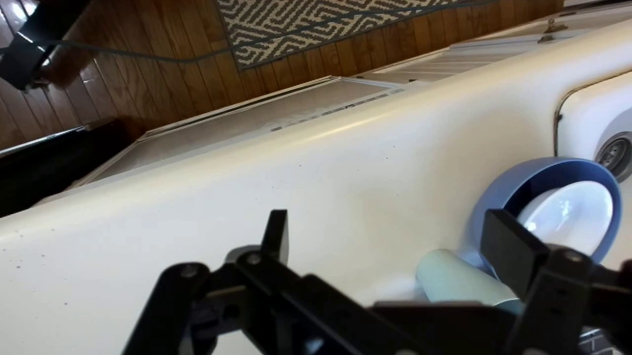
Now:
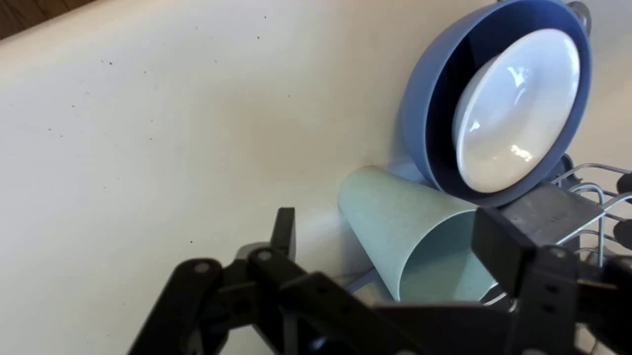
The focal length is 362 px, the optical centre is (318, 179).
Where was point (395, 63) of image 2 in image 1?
[474, 179]
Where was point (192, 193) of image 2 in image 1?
[321, 249]
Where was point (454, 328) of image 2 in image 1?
on the gripper
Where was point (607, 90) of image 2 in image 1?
out of view
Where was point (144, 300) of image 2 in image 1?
hidden
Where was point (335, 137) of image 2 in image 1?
[423, 224]
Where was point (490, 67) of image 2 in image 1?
[545, 201]
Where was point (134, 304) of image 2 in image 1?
hidden
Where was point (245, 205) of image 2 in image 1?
[352, 263]
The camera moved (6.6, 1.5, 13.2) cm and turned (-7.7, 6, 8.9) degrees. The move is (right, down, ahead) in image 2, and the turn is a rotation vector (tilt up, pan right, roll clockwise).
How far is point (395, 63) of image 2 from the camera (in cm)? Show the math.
Same point in image 1: (474, 179)
Lens distortion: small
With the camera's turn undone = (474, 179) rotated by (7.7, -6, -8.9) degrees = (427, 110)
Disparity in y = 110 - 63 = 47 px
Pixels from centre = 110 - 179 = -69 px
Depth = (focal length * move down - pixels from centre * move ahead) / disparity = (362 * 1.5 - (-69) * 13.2) / 47 = (543 - (-910.8)) / 47 = 1453.8 / 47 = 30.9 cm
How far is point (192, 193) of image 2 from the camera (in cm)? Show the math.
Same point in image 1: (321, 249)
Lens distortion: small
With the camera's turn undone = (321, 249) rotated by (7.7, -6, -8.9) degrees = (290, 201)
Disparity in x = 290 - 192 = 98 px
Pixels from centre = 290 - 318 = -28 px
Depth = (focal length * move right - pixels from centre * move ahead) / disparity = (362 * 6.6 - (-28) * 13.2) / 98 = (2389.2 - (-369.6)) / 98 = 2758.8 / 98 = 28.2 cm
